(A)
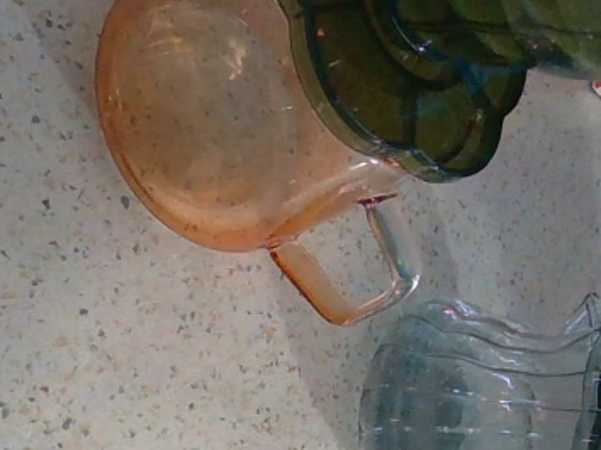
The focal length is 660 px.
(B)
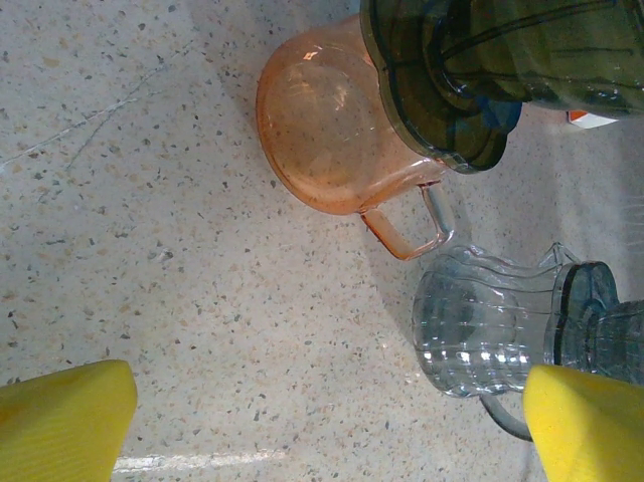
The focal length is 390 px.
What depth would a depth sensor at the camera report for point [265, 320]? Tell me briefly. Its depth is about 8.3 inches.
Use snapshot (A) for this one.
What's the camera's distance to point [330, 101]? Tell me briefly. Point [330, 101] sits about 6.1 inches away.
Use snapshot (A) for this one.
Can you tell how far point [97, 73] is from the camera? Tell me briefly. I'd say 8.3 inches.
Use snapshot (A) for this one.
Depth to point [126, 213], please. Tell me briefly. About 8.6 inches from the camera.
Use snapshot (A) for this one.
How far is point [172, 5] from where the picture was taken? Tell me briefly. That's 9.0 inches.
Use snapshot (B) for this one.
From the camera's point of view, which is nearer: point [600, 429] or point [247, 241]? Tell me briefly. It's point [600, 429].
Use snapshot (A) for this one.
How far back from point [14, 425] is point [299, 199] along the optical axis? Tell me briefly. I'd say 1.1 inches.
